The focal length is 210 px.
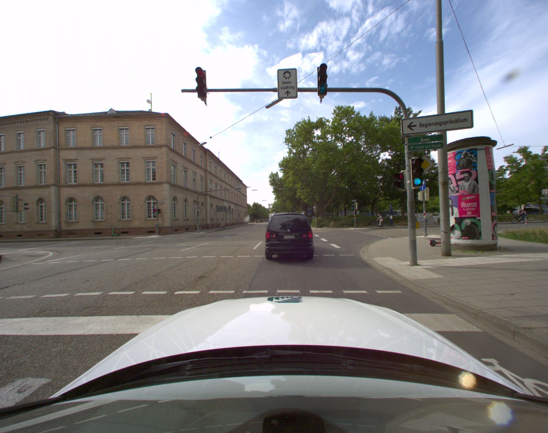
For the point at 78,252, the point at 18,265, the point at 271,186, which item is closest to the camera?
the point at 18,265

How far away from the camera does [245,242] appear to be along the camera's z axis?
13132 mm

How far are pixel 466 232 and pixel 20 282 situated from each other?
14.0m

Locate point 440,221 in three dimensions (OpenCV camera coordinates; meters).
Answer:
(5.70, 0.17, 7.05)

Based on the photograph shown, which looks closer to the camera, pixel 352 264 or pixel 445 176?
pixel 352 264

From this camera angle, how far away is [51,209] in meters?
24.8

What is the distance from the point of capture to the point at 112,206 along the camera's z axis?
24902 millimetres

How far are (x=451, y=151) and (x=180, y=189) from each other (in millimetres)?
27565

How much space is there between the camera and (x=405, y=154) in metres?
6.30

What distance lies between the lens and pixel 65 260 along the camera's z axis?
30.5 ft

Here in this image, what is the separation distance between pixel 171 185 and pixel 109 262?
19095 mm

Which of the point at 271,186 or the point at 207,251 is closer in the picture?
the point at 207,251

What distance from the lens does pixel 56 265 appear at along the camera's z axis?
8260mm

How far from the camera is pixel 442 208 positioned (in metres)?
7.08

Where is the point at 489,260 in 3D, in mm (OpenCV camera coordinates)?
(6365, 1268, 6041)

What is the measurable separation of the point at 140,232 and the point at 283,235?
23480 mm

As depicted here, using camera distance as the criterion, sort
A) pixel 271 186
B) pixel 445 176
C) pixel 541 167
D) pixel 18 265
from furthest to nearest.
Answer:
1. pixel 271 186
2. pixel 541 167
3. pixel 18 265
4. pixel 445 176

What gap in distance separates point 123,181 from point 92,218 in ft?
17.2

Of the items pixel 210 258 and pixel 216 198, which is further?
pixel 216 198

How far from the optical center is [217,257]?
8359 millimetres

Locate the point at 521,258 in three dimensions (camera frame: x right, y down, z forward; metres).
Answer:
(7.12, 1.20, 5.84)

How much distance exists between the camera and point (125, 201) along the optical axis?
25.1m

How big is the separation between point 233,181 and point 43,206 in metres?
36.4
